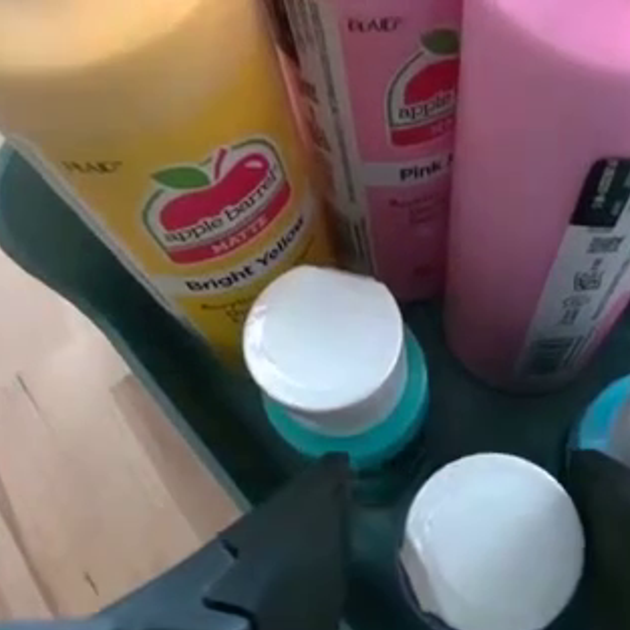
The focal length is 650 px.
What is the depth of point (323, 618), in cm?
8.2
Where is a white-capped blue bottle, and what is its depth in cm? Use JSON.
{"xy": [337, 363], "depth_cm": 10.7}
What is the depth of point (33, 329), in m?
0.221
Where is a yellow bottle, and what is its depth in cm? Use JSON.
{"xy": [129, 89], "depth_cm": 9.1}
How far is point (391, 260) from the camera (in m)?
0.185
